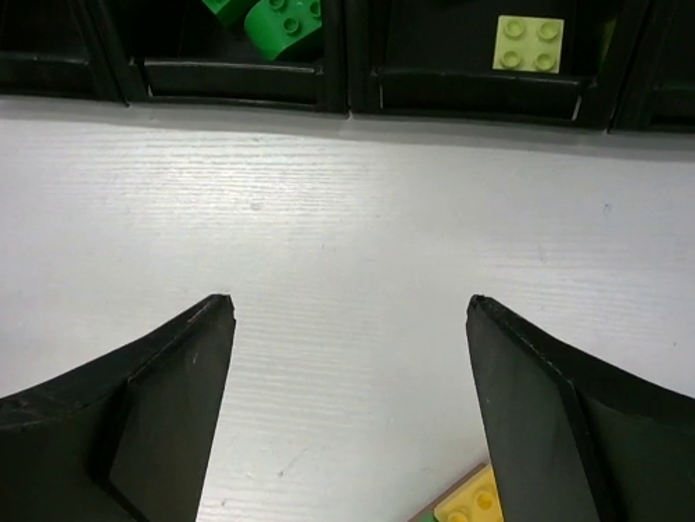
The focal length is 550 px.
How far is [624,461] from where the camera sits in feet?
0.21

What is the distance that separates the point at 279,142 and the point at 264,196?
0.03m

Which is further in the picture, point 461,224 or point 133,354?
point 461,224

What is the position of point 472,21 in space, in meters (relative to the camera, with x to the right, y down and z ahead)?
(0.067, -0.128, 0.284)

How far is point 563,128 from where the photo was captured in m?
0.28

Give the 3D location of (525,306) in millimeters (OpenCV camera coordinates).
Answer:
(89, 22, 275)

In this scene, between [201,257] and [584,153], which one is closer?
[584,153]

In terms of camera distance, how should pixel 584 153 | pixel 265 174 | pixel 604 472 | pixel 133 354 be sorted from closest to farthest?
pixel 604 472, pixel 133 354, pixel 584 153, pixel 265 174

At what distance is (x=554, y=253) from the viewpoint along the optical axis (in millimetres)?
275

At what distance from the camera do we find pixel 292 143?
0.979 ft

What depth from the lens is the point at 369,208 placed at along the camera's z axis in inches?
11.41

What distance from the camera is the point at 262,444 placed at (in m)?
0.29

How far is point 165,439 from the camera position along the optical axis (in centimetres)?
10.2

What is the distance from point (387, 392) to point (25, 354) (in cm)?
20.9

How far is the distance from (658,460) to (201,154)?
0.937 ft

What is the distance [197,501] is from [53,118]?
0.28 metres

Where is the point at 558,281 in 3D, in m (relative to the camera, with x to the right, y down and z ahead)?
(0.106, 0.010, 0.274)

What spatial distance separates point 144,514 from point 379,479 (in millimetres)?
208

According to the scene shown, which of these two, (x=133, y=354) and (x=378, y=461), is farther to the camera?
(x=378, y=461)

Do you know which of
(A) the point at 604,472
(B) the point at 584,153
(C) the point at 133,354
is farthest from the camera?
(B) the point at 584,153

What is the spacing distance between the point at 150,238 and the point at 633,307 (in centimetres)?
25.7

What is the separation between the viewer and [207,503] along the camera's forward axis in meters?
0.29

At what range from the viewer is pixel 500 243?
279mm
